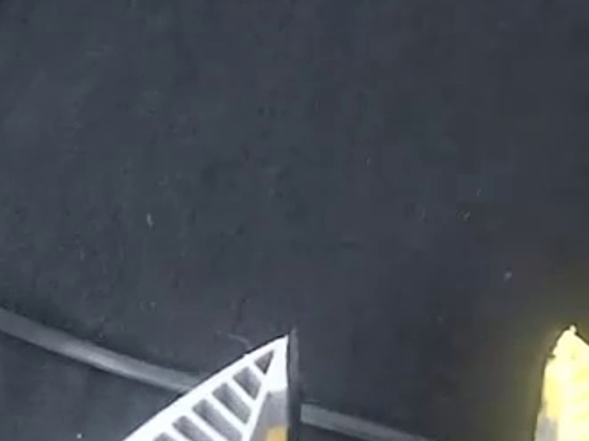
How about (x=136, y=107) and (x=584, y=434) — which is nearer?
(x=584, y=434)

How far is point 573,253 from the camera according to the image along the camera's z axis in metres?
0.184

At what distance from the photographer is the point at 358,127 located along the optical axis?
0.190 metres

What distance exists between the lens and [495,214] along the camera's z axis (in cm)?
18.6

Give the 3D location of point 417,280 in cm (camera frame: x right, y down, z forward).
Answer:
(2.8, 1.3, 18.1)

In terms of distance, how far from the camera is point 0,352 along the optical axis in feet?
0.574

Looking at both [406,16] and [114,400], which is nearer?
[114,400]

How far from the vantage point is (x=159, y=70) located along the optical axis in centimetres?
19.3

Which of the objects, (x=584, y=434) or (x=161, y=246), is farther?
(x=161, y=246)

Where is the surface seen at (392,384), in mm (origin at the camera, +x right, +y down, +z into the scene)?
(21, 36, 175)

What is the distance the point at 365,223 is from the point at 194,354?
4.8cm

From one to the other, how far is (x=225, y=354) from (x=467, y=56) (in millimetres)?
92

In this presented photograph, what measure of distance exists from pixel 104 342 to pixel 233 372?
2.70 inches

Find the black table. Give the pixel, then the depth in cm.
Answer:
[543,48], 19.8 cm

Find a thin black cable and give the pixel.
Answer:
[79,345]

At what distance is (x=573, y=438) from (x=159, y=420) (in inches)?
2.07

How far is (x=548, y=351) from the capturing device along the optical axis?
178 millimetres

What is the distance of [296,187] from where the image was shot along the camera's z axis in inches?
7.32

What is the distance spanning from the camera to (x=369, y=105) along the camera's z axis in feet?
0.630
